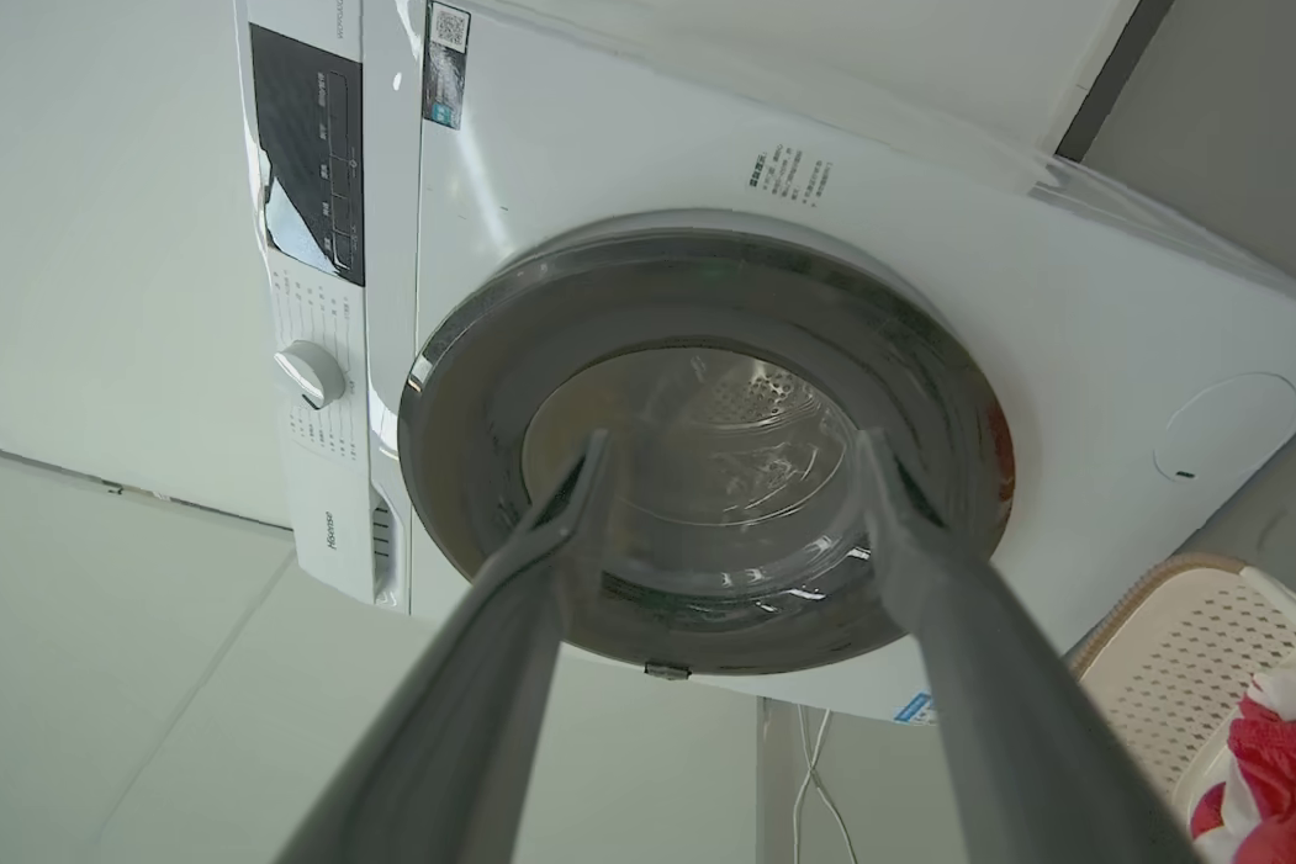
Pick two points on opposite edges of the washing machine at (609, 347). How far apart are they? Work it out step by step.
Real span ≈ 82.4 cm
Edge pixels: (264, 256), (1216, 508)
Span in the image = √((1216 − 264)² + (508 − 256)²) = 985 px
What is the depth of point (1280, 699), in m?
0.454
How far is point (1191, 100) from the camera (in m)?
0.731
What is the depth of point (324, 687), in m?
1.223
